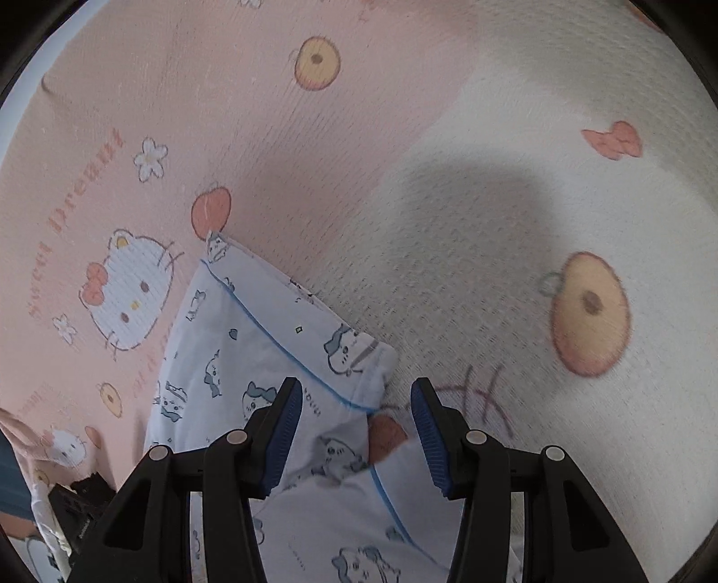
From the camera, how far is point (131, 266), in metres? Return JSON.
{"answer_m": 0.282}
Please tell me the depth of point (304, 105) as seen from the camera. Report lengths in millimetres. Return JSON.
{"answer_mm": 243}
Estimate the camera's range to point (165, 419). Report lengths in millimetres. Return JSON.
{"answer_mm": 215}
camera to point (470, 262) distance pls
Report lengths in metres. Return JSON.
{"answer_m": 0.118}
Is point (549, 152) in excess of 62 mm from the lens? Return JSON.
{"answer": true}
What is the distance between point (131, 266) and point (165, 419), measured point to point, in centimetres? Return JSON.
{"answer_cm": 21.9}
